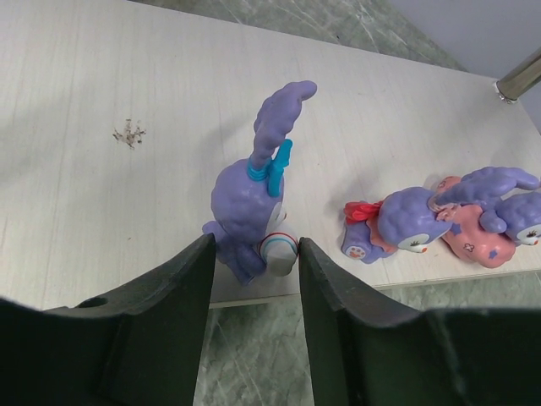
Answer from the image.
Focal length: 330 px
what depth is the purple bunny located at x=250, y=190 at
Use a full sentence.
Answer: Seen from the camera, the purple bunny located at x=250, y=190 lies at a depth of 118 millimetres.
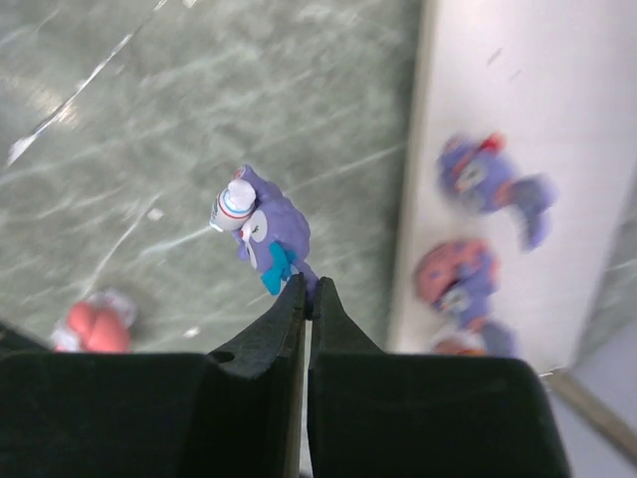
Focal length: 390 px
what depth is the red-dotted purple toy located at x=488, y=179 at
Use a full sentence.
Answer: Seen from the camera, the red-dotted purple toy located at x=488, y=179 lies at a depth of 214 millimetres.
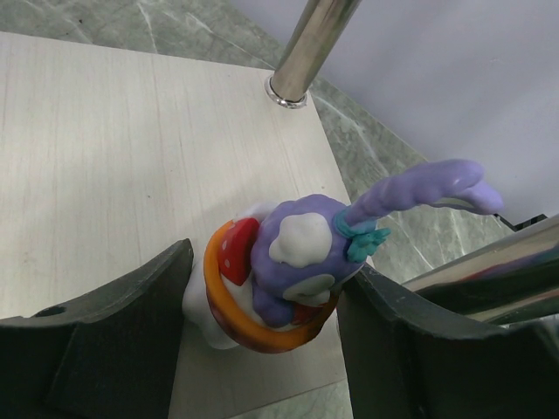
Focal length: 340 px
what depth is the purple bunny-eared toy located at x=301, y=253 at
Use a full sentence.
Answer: Seen from the camera, the purple bunny-eared toy located at x=301, y=253 lies at a depth of 91 millimetres.
